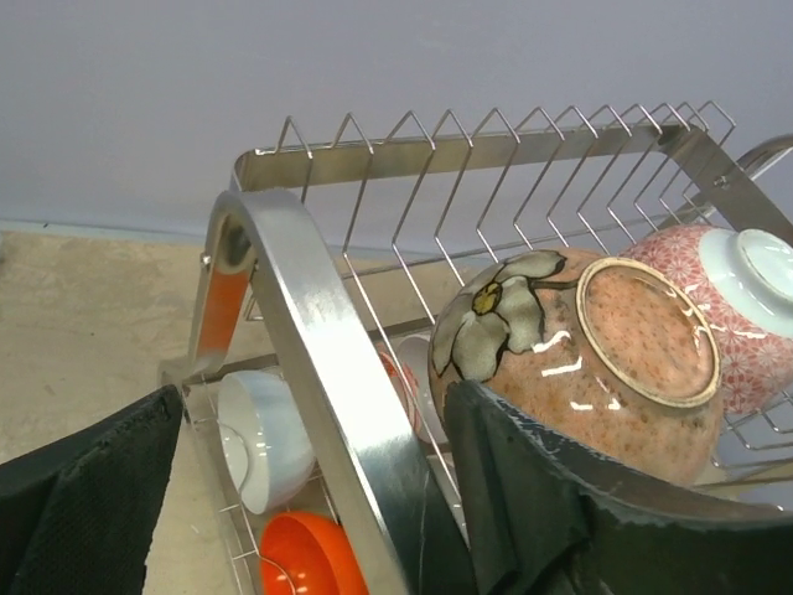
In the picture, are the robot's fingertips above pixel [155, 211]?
no
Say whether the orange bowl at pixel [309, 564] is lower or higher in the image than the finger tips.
lower
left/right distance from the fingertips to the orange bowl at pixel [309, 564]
2.5 cm left
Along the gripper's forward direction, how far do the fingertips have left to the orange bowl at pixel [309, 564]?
4.8 cm
